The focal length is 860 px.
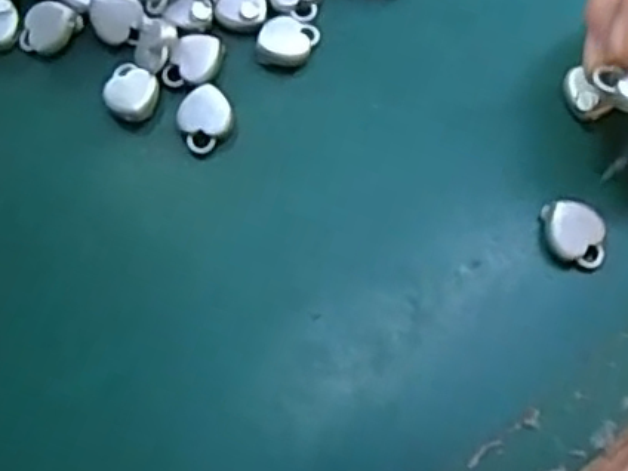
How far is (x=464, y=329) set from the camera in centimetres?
24.6

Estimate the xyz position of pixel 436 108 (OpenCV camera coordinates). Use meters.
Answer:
(0.038, -0.039, 0.267)

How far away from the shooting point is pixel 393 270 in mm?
253

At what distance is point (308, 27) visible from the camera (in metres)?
0.27

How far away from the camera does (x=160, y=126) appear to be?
26.4 cm

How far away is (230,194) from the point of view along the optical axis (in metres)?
0.26

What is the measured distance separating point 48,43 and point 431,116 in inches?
4.83

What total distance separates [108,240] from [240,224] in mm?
39

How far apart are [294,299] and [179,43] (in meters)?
0.09

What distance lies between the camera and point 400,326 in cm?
24.7

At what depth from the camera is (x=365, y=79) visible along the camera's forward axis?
10.58 inches

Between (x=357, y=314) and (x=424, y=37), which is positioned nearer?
(x=357, y=314)

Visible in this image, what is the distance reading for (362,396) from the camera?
0.785 feet

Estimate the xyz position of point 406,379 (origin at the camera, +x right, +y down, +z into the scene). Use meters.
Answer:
(0.025, 0.039, 0.241)

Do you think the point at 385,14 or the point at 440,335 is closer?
the point at 440,335

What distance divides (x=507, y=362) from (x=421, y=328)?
0.03 metres

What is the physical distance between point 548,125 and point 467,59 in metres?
0.03

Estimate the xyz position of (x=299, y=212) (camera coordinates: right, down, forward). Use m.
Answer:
(-0.004, -0.007, 0.257)

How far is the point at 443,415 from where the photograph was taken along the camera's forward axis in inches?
9.38

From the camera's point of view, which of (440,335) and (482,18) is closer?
(440,335)

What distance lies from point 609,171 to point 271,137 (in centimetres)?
10.3
